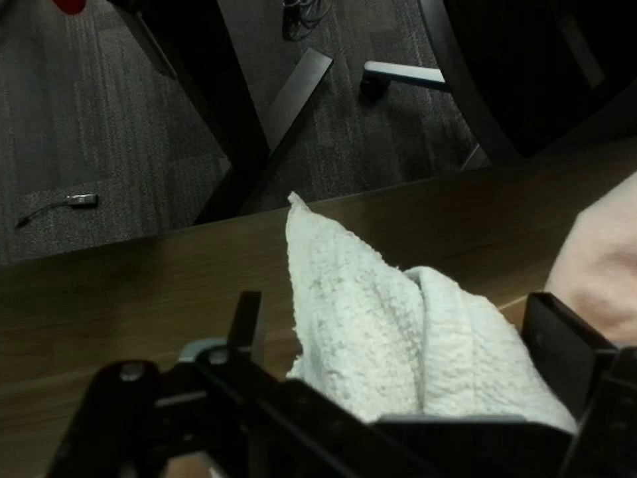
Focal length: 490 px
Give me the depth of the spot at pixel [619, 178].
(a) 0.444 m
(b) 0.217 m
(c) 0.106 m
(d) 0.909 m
a
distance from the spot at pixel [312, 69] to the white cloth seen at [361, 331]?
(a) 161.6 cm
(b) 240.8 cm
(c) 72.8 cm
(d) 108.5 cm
d
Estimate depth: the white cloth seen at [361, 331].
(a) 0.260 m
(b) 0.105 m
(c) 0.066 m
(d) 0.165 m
d
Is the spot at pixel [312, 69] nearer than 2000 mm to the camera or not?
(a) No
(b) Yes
b
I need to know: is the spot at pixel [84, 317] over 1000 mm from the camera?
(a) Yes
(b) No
b
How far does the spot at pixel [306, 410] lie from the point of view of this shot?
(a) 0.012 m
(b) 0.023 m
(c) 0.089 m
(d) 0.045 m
c
